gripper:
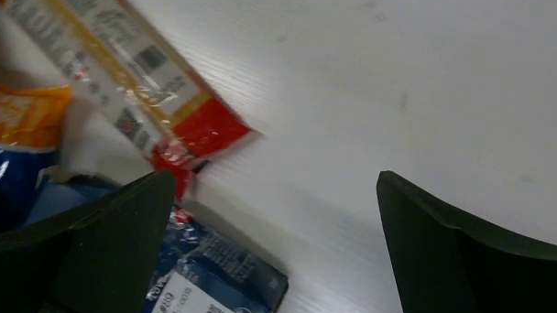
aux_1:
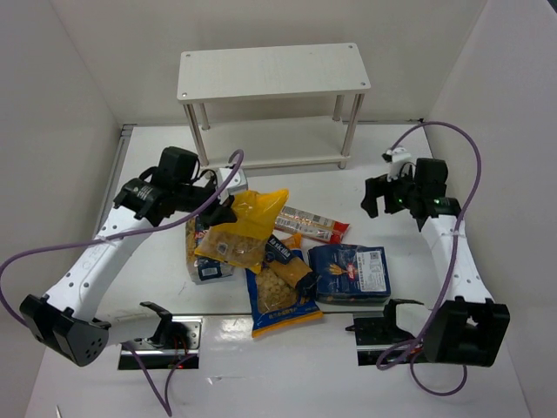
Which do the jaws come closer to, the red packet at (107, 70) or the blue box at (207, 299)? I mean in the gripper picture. The blue box.
